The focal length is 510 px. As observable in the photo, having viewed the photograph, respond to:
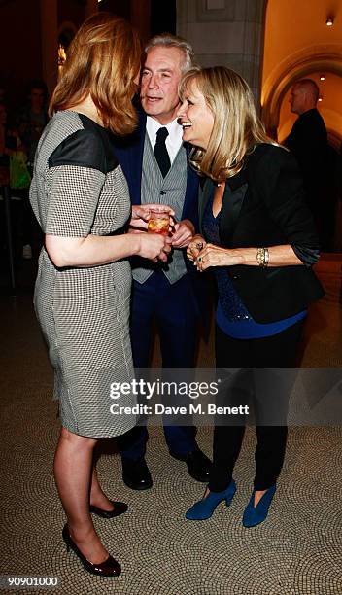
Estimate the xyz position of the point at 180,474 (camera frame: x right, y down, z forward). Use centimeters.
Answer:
(4, 83, 236)

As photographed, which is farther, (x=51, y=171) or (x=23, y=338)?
(x=23, y=338)

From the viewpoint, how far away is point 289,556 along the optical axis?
184 cm

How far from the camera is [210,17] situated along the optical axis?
15.8ft

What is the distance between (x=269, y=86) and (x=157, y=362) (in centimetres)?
868

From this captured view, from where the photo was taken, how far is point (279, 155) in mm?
1637

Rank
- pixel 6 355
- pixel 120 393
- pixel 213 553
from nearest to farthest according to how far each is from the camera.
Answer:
1. pixel 120 393
2. pixel 213 553
3. pixel 6 355

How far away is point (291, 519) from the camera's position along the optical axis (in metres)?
2.05

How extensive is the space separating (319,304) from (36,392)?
3251mm

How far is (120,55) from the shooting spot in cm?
137

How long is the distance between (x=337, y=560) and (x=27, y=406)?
1.83 metres

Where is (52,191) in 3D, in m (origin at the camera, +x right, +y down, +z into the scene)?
(-0.31, -0.28, 1.32)

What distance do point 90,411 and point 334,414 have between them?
1856 mm

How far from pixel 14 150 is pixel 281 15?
22.8ft

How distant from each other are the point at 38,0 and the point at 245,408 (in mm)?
10851

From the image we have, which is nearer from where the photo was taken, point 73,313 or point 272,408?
point 73,313

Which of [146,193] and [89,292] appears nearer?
[89,292]

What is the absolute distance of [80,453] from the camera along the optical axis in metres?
1.60

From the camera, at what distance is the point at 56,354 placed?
151cm

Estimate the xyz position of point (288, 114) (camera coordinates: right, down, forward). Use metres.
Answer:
(2.76, -4.31, 11.90)

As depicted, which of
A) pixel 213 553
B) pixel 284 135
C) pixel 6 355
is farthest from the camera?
pixel 284 135

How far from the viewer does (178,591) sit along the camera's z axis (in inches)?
66.1

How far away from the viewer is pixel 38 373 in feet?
11.1
